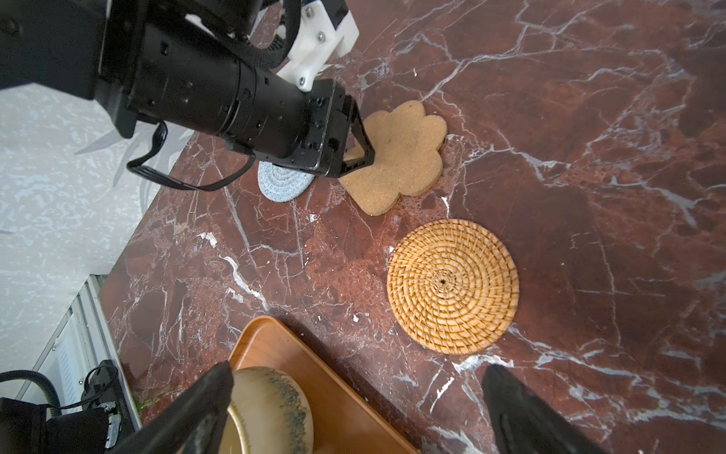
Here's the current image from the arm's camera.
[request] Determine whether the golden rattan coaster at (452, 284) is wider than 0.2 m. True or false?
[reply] false
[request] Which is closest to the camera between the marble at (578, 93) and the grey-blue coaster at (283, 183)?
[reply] the marble
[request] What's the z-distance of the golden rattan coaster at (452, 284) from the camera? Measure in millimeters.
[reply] 218 mm
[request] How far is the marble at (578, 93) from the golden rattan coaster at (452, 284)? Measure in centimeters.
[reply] 18.8 cm
